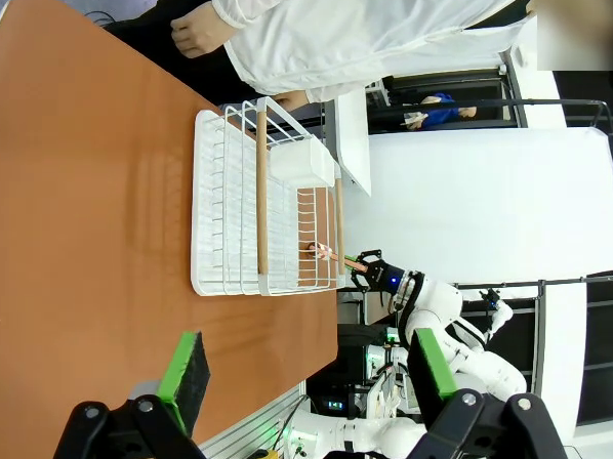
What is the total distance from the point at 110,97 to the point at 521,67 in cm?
362.2

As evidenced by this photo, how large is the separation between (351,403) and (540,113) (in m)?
2.702

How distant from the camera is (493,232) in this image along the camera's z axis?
1924mm

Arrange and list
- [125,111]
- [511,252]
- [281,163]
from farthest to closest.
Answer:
[511,252]
[281,163]
[125,111]

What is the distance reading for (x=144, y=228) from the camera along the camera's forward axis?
0.468 metres

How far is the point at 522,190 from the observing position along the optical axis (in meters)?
1.886

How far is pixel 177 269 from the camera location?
1.717 feet

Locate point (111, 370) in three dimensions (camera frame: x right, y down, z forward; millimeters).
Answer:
(-232, 167, 377)

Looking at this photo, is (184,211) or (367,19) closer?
(184,211)

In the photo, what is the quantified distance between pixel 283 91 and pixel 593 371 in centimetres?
351.9

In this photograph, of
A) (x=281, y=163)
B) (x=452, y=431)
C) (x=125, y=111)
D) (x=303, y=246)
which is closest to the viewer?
(x=452, y=431)

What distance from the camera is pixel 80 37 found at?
0.364m

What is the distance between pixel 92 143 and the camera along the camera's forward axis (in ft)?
1.285

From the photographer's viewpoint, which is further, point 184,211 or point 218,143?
point 218,143

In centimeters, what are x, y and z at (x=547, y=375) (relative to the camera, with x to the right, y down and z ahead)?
(205.0, 122.7, 251.1)

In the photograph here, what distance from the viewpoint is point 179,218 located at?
21.35 inches

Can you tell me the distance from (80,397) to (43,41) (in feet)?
1.329

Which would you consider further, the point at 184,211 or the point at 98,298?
the point at 184,211

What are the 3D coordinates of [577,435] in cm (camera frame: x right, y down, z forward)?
(250.6, 188.5, 236.8)

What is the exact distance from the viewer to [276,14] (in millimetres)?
619

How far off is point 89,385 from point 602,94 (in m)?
4.224

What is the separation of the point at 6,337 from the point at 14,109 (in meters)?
0.229

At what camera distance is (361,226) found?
6.974 feet
